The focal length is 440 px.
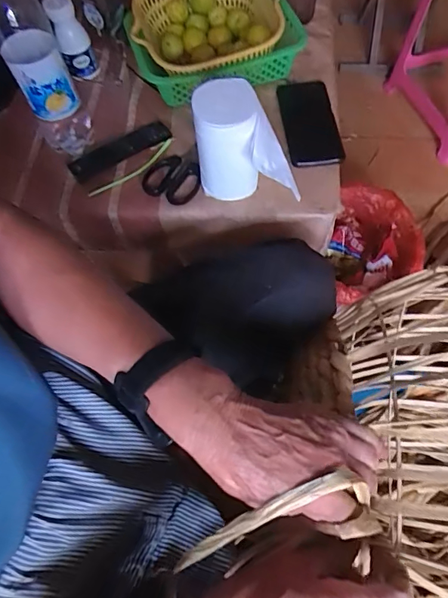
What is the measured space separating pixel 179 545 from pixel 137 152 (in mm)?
490

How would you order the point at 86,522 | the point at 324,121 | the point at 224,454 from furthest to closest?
the point at 324,121 → the point at 86,522 → the point at 224,454

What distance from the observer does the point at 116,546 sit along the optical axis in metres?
0.403

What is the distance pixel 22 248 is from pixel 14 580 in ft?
0.837

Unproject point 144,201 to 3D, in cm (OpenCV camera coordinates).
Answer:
(-10.5, -13.1, 60.4)

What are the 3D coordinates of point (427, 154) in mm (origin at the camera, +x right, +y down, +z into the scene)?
(551, -390, 1163)

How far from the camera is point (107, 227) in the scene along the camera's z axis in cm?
62.1

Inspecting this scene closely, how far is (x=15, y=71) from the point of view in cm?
53.4

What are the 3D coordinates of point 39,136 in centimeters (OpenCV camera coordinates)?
(-25.9, -22.9, 64.5)

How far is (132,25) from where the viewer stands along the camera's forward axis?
64.5cm

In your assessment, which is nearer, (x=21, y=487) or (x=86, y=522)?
(x=21, y=487)

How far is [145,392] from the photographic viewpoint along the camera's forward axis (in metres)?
0.330

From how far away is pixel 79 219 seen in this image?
61.1cm

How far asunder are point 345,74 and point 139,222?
95.6 cm

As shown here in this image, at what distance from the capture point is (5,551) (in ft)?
1.085

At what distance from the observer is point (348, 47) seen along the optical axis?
1.378 meters

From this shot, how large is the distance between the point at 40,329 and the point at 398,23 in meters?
1.512

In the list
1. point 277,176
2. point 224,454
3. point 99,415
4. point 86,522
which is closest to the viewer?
point 224,454

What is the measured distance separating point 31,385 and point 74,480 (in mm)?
99

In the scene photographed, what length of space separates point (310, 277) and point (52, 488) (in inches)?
12.31

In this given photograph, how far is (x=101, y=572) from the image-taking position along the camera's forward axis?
39.3 centimetres

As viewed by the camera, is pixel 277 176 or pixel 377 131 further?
pixel 377 131
